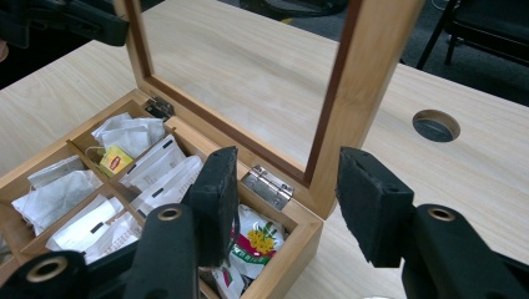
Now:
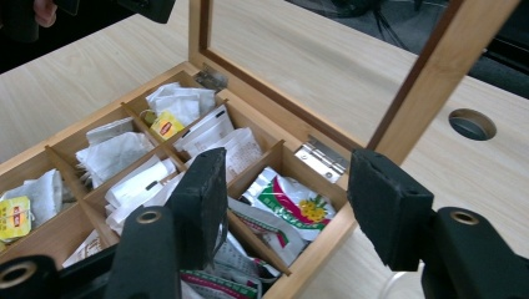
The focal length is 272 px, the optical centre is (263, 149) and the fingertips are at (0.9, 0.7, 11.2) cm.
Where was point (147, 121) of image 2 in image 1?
[97, 157]
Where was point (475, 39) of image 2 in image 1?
[375, 70]
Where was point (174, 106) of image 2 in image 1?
[122, 139]
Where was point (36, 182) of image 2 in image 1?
out of view
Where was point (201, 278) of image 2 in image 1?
out of view
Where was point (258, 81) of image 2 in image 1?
[201, 108]
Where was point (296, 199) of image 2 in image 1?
[244, 231]
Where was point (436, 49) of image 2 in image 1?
[341, 80]
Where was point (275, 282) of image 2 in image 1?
out of view
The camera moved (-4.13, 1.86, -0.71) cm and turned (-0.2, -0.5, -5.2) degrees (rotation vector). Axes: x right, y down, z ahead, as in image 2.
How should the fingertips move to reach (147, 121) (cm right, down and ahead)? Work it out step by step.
Same point in image 1: (97, 157)
Lens distortion: small
Without the rotation = (97, 157) rotated by (0.2, 0.5, 5.2) degrees = (100, 141)
Disparity in x = 100 - 147 = -47 px
Pixels from centre = 100 - 263 = -163 px
Depth = (focal length * move right - pixels from centre * move ahead) / disparity = (272 * (-4.13) - (-163) * (-0.71)) / (-47) = (-1123.36 - 115.73) / (-47) = -1239.09 / (-47) = 26.4 cm
Right of the camera = (x - centre x) * depth / focal length = (147 - 263) * 26.4 / 272 = -11.3 cm
Down from the camera = (y - centre y) * depth / focal length = (121 - 149) * 26.4 / 272 = -2.7 cm
From the fingertips = (right, down, depth) - fingertips = (-11.3, -2.7, 26.4) - (0.9, 0.7, 11.2) = (-12.2, -3.4, 15.2) cm
Between the fingers? no
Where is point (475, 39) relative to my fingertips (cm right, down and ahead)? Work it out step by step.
Same point in image 1: (375, 70)
Lens distortion: small
Without the rotation = (375, 70) rotated by (0.2, 0.5, 5.2) degrees = (385, 79)
Disparity in x = 385 - 475 = -90 px
Pixels from centre = 385 - 263 = 122 px
Depth = (focal length * move right - pixels from centre * move ahead) / disparity = (272 * (-4.13) - 122 * (-0.71)) / (-90) = (-1123.36 - (-86.62)) / (-90) = -1036.74 / (-90) = 11.5 cm
Right of the camera = (x - centre x) * depth / focal length = (475 - 263) * 11.5 / 272 = 9.0 cm
Down from the camera = (y - centre y) * depth / focal length = (39 - 149) * 11.5 / 272 = -4.7 cm
From the fingertips = (right, down, depth) - fingertips = (9.0, -4.7, 11.5) - (0.9, 0.7, 11.2) = (8.1, -5.4, 0.3) cm
Between the fingers? no
